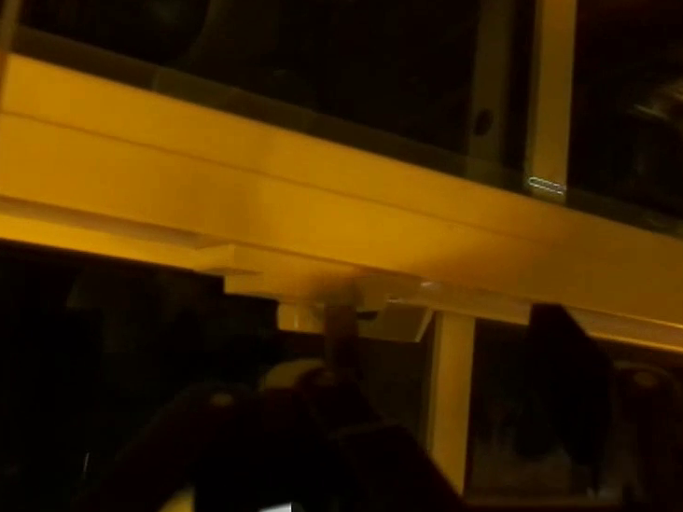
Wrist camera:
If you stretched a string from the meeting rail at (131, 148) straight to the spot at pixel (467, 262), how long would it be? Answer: around 10.3 cm
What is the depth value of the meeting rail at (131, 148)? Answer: around 16.1 cm
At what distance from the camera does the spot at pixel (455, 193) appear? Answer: around 20.6 cm
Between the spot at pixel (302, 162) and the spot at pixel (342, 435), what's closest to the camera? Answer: the spot at pixel (342, 435)
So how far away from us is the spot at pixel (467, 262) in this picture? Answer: around 20.7 cm
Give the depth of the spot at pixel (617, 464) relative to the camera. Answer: around 10.8 cm
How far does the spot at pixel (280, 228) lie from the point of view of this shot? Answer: around 17.8 cm
